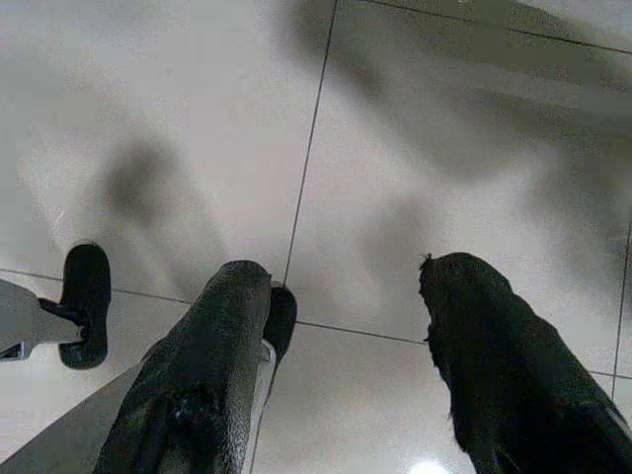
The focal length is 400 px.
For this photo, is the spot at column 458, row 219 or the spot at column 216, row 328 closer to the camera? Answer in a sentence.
Out of the spot at column 458, row 219 and the spot at column 216, row 328, closest to the camera is the spot at column 216, row 328.
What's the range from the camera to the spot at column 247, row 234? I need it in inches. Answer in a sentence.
The estimated depth of the spot at column 247, row 234 from the camera is 25.5 in.
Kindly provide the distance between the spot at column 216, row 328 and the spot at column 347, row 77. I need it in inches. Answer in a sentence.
The estimated distance from the spot at column 347, row 77 to the spot at column 216, row 328 is 26.2 in.
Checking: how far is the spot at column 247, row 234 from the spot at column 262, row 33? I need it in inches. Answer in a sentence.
The real-world distance between the spot at column 247, row 234 and the spot at column 262, row 33 is approximately 13.5 in.
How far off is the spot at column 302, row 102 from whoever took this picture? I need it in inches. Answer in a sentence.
The camera depth at the spot at column 302, row 102 is 26.2 in.
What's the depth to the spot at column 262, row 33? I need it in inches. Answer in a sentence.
Measured from the camera, the spot at column 262, row 33 is 26.6 in away.
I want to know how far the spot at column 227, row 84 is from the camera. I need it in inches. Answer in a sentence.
The depth of the spot at column 227, row 84 is 26.2 in.
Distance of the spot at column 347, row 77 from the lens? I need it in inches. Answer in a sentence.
The camera depth at the spot at column 347, row 77 is 26.4 in.
